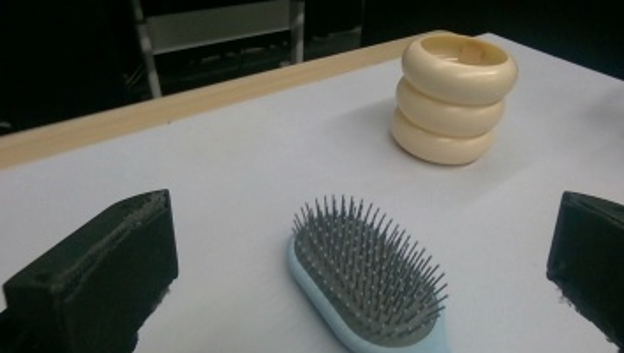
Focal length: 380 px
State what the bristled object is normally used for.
It is normally used for brushing and detangling hair.

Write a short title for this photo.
Robot gripper's view of a tabletop

The point at [305, 299] vs the point at [141, 187], which is nearer the lens?
the point at [305, 299]

What is the depth value of the hairbrush at pixel [369, 276]?
around 23.6 cm

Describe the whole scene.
A light blue brush with dark grey bristles lies on a white surface, with a cream-coloured object made of stacked rounded rings standing behind it. Two dark gripper fingers reach in from the left and right edges. A light wood edge runs along the back of the surface, and the background beyond it is dark.

Compare the depth of the point at [393, 300] and the point at [594, 20]; which is closer to the camera?
the point at [393, 300]

